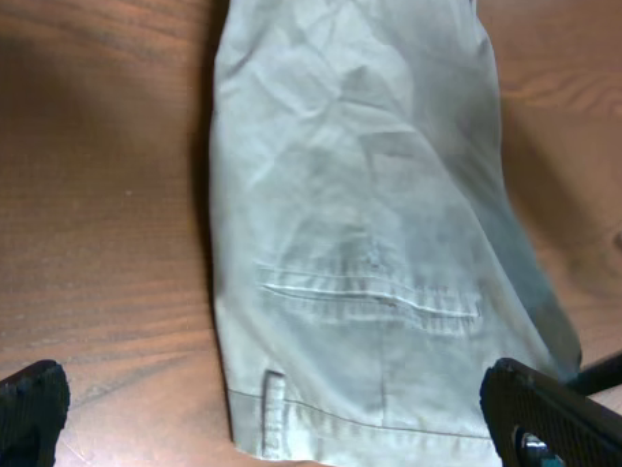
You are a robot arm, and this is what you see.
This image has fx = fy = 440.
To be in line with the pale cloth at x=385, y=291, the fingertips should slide eight centimetres right.
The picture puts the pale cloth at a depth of thirty-two centimetres.
